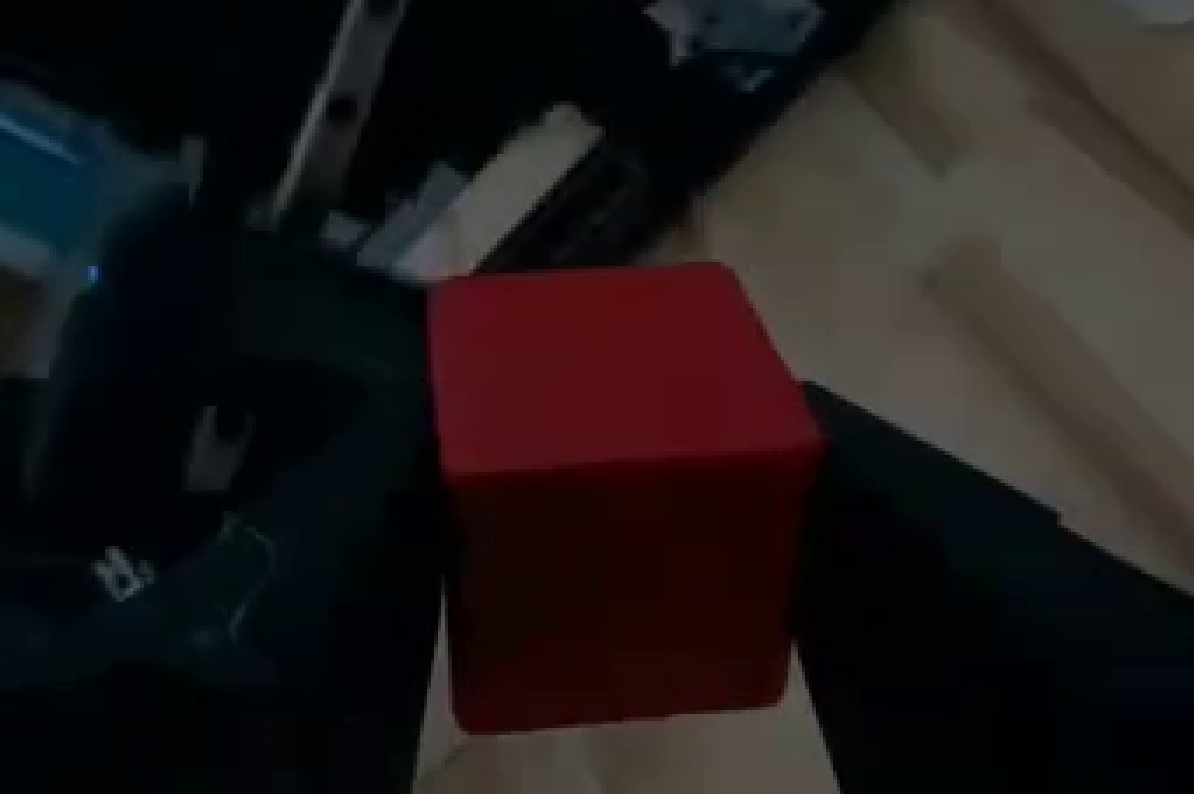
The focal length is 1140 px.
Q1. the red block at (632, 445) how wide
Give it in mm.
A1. Roughly 28 millimetres.

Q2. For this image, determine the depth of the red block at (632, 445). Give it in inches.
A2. Estimated at 3.5 inches.

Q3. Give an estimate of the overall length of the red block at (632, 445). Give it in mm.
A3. About 40 millimetres, I think.

